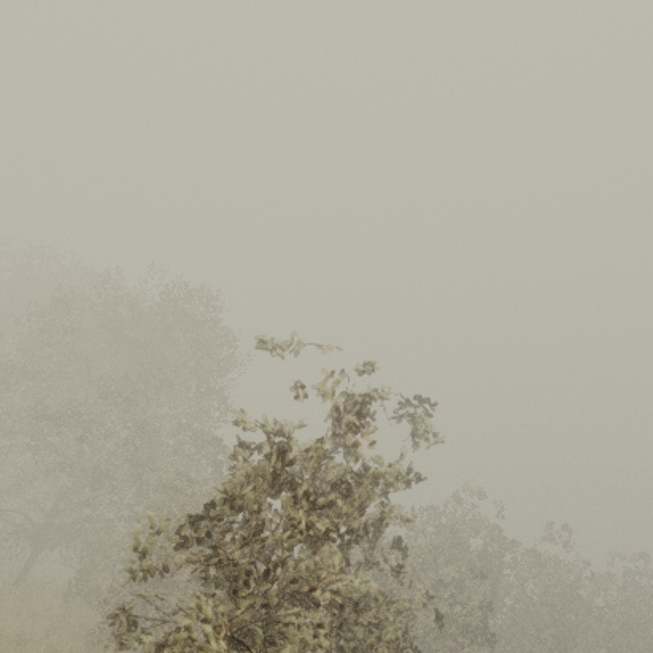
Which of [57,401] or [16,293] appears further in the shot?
[16,293]

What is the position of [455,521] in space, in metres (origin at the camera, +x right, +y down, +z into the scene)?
(5.63, 8.32, 21.49)

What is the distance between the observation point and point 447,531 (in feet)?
70.1

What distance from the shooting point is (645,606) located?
76.3 ft

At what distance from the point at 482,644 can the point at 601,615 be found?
45.4ft

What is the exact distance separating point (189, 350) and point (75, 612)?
367 inches

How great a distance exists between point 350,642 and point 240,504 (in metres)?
4.01

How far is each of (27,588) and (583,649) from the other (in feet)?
77.9

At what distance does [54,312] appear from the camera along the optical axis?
19452 mm

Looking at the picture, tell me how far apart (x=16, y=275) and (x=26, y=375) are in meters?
14.0

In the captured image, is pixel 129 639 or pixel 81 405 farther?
pixel 81 405

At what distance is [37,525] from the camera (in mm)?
20358

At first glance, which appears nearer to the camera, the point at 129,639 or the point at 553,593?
the point at 129,639

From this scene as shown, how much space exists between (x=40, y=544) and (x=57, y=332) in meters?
7.60

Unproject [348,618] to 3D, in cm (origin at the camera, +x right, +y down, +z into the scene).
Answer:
(40, 429, 771)

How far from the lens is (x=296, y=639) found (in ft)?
17.9

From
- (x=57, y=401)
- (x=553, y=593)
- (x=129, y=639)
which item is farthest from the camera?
(x=553, y=593)

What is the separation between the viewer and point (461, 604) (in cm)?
1576

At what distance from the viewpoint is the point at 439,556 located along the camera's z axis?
20.8 metres

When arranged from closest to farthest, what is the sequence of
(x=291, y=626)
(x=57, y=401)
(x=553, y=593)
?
(x=291, y=626)
(x=57, y=401)
(x=553, y=593)

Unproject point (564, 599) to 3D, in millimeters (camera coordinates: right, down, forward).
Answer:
(11126, 12622, 22730)

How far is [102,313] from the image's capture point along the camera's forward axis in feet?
67.4

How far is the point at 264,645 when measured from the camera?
228 inches
